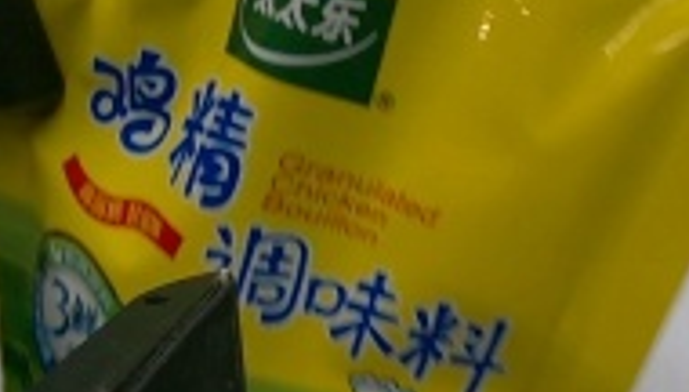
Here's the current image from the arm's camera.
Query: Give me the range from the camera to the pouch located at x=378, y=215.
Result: 145 mm.
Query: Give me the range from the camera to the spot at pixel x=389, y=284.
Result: 145 mm.
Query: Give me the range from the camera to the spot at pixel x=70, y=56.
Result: 171 mm.
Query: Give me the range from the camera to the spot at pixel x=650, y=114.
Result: 124 mm.
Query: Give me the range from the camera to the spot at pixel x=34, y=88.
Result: 169 mm.
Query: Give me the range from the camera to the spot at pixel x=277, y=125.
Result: 150 mm.
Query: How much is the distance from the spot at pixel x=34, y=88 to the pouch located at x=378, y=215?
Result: 74 mm.
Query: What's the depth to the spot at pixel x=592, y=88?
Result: 127 mm.
